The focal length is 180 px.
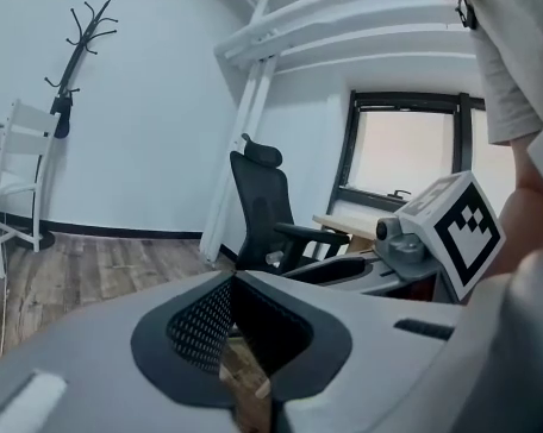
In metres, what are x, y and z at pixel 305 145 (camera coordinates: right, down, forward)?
(0.277, -0.540, 1.341)

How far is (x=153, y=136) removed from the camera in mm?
1176

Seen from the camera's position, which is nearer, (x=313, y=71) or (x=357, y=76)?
(x=357, y=76)

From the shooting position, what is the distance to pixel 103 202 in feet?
3.44

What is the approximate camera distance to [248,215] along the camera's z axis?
848mm

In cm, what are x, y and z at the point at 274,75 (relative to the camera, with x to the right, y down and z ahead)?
(8.5, -143.0, 152.1)

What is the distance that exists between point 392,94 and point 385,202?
0.87 metres

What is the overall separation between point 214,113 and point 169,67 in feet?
2.04

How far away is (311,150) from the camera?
1.31 metres

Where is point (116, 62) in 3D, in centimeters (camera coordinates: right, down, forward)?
(-111.0, -111.0, 70.9)

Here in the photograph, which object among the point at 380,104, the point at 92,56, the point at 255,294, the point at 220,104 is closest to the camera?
the point at 255,294

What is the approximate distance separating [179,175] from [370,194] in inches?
64.11

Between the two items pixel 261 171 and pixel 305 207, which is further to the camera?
pixel 305 207

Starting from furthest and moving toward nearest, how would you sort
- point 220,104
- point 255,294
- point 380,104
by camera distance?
point 220,104
point 380,104
point 255,294

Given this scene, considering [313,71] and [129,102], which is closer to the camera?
[129,102]

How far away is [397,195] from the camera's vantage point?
49.35 inches

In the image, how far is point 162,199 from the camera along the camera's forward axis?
144.1cm

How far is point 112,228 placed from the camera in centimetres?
117.0

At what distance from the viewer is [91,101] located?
0.71m

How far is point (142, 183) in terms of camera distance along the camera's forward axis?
1251 mm

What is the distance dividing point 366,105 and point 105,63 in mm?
2110

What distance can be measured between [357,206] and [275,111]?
1.10 m

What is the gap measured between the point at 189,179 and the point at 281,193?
38.43 inches
